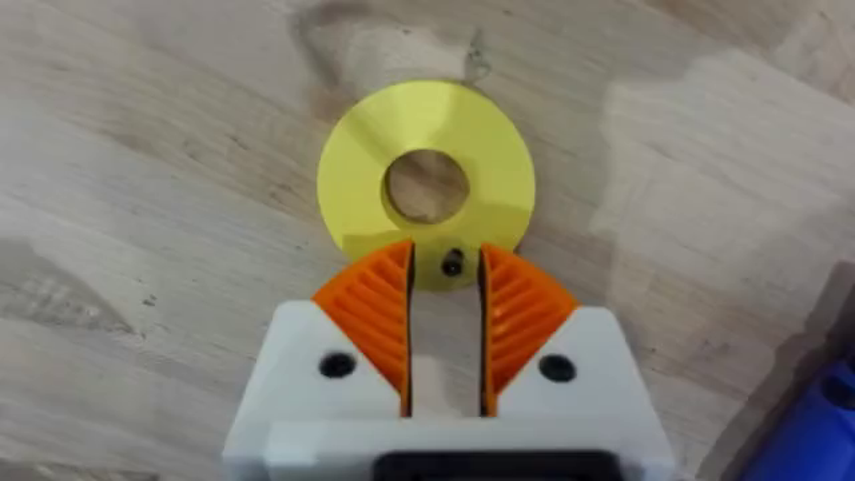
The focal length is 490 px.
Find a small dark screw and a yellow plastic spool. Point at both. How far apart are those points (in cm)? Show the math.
Small dark screw: pixel (452, 262), depth: about 20.9 cm
Yellow plastic spool: pixel (425, 114), depth: about 18.9 cm
Difference across the image: about 6.0 cm
Depth difference = 20.9 - 18.9 = 2.0 cm
Straight-line distance = sqrt(difference across the image^2 + depth difference^2) = sqrt(6.0^2 + 2.0^2) = 6.3 cm
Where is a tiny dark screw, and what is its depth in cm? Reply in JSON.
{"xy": [337, 368], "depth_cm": 14.1}
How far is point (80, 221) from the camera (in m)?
0.228
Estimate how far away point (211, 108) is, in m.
0.207
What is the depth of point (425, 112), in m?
0.189
